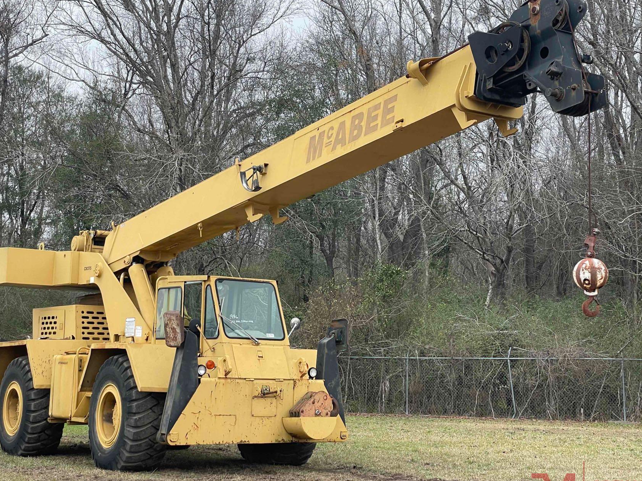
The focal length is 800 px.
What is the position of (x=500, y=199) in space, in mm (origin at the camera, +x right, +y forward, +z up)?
(5284, 23631, 1218)

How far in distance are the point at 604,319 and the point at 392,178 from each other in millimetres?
9193

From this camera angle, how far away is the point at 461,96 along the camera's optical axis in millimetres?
6840

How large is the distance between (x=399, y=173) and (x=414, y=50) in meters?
4.07

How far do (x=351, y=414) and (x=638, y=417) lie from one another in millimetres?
6378

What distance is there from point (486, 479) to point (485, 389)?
32.6 ft

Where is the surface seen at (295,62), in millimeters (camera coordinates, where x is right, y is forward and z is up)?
(-919, 28548, 6334)

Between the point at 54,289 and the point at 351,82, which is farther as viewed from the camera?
the point at 351,82

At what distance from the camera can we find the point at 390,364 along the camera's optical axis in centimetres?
1962

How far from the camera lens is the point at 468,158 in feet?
76.5

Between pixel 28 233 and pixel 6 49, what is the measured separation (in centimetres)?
721

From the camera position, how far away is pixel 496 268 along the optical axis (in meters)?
24.0

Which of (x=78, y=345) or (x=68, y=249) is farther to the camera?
(x=68, y=249)

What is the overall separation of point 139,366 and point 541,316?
1412cm

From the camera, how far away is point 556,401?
17728mm

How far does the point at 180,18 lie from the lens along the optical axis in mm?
26267

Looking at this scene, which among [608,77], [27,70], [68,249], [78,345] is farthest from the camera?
[27,70]

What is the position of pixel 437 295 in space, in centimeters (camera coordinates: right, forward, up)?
(326, 2240, -153)

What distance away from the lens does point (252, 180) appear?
9.07 metres

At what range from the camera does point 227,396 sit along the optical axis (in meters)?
8.84

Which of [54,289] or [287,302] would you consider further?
[287,302]

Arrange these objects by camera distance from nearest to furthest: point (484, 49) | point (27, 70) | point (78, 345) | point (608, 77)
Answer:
point (484, 49)
point (78, 345)
point (608, 77)
point (27, 70)

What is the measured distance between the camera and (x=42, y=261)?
38.5ft
